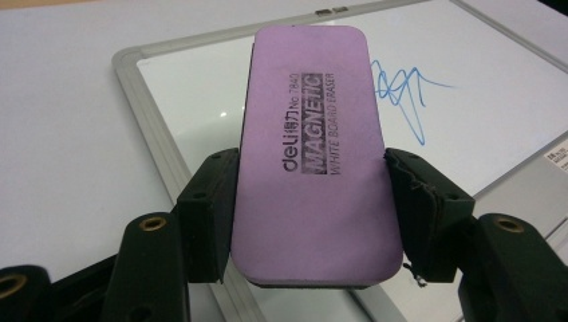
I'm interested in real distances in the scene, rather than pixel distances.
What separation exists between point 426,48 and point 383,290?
0.27m

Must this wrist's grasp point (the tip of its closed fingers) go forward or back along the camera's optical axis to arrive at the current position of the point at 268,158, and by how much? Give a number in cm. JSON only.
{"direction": "back", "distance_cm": 1.8}

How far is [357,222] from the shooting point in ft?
0.28

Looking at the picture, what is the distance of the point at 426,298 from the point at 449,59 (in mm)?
262

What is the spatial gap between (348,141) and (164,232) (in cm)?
6.3

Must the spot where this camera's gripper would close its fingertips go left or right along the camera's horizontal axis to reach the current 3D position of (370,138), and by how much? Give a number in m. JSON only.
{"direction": "right", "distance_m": 0.019}

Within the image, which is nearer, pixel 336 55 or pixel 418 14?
pixel 336 55

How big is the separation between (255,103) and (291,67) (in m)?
0.03

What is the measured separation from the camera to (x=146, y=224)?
68mm

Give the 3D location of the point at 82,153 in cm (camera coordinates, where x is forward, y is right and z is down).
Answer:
(19.4, -13.5, -0.5)

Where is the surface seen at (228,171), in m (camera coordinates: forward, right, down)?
(0.087, -0.016, 0.003)

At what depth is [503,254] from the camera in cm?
5.7

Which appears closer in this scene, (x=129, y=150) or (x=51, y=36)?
(x=129, y=150)

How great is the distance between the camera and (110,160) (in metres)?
0.19

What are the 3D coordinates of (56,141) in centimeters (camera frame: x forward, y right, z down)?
(19.6, -15.4, -1.3)

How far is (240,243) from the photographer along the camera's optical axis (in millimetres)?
84

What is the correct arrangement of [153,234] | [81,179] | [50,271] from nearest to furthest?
1. [153,234]
2. [50,271]
3. [81,179]

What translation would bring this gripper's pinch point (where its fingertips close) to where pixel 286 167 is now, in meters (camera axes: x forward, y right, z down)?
(-0.019, -0.010, -0.005)

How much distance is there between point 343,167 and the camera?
0.307 ft

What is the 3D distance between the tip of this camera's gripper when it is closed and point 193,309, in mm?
97

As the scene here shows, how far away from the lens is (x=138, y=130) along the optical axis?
0.21 meters

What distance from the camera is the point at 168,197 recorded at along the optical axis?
18.4 centimetres

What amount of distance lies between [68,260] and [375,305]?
167 millimetres

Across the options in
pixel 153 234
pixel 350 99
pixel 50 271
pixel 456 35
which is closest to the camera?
pixel 153 234

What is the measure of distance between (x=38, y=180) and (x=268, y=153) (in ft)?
0.56

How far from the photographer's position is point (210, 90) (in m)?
0.23

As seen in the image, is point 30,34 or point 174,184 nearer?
point 174,184
